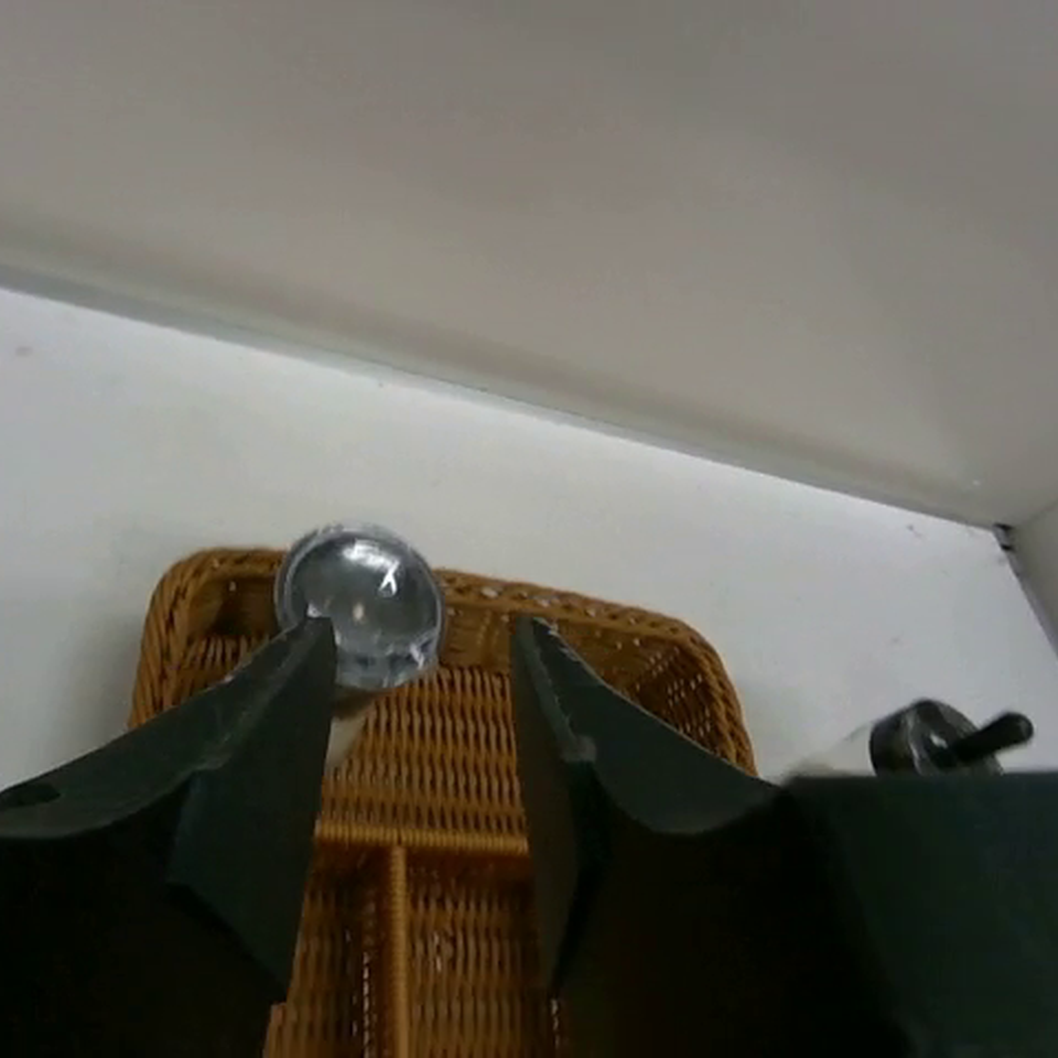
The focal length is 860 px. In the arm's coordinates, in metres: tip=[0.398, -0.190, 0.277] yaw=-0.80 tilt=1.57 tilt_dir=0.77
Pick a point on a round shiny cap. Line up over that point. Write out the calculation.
Round shiny cap: at (353, 574)
Where the gripper would land: (179, 969)
Error right in the picture ≈ 0.018 m
Error up in the picture ≈ 0.099 m
Picture right, in the arm's axes = (cos(yaw), sin(yaw)) = (cos(-0.80), sin(-0.80)) = (0.697, -0.717)
Picture up, in the arm's axes = (-sin(yaw), cos(yaw)) = (0.717, 0.697)
Move = error right × picture right + error up × picture up = 0.018 × (0.697, -0.717) + 0.099 × (0.717, 0.697) = (0.084, 0.056) m
New position = tip + move = (0.398, -0.190) + (0.084, 0.056) = (0.482, -0.134) m
Distance to move = √(0.084² + 0.056²) = 0.101 m
Already lined up (within 0.02 m)? 0.101 ≥ 0.02, so no
